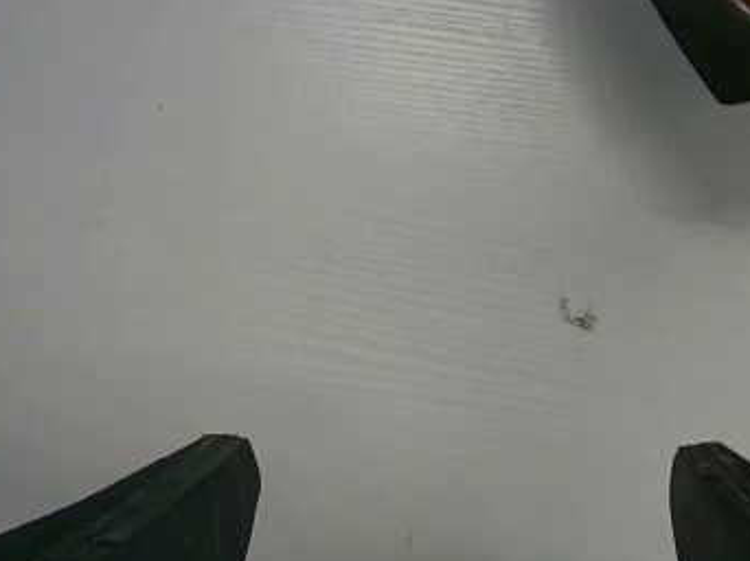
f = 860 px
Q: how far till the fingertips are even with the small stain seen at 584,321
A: 15.2 cm
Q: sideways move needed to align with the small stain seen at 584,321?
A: 4.2 cm to the right
